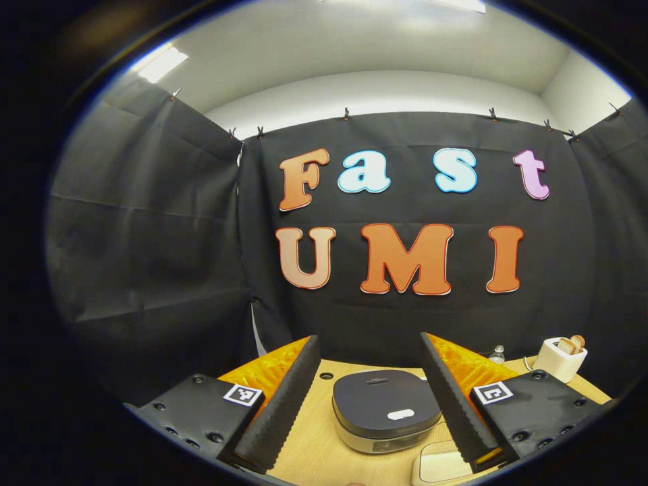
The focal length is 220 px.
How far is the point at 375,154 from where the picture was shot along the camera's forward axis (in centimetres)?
87.6

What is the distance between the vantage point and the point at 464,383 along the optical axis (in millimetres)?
64

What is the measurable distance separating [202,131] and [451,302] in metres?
1.463

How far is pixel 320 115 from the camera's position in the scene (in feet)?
3.469

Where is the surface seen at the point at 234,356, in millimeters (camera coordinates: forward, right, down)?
(954, -521, 679)

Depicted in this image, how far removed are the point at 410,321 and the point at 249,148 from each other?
140.1 cm

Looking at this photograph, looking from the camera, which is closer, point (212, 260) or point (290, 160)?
point (212, 260)

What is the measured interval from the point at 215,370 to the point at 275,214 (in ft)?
3.150

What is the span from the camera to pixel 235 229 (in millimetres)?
1142

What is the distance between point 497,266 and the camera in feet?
2.079

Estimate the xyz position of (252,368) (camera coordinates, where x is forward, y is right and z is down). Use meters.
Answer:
(0.099, -0.045, 0.079)

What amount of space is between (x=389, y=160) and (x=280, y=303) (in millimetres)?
990

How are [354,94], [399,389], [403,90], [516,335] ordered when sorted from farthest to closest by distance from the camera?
[354,94], [403,90], [516,335], [399,389]

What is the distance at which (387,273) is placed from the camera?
2.716 feet

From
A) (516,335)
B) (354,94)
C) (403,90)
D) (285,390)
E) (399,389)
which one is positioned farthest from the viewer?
(354,94)

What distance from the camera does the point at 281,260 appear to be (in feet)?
3.520

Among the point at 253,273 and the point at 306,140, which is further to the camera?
the point at 253,273

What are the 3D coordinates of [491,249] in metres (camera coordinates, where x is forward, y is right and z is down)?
(0.650, 0.641, 0.028)

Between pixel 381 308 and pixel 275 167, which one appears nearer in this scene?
pixel 381 308

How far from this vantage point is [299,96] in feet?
3.733

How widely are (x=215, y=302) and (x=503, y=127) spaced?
1.681 meters

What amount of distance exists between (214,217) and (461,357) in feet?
3.715

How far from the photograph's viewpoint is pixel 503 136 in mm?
620
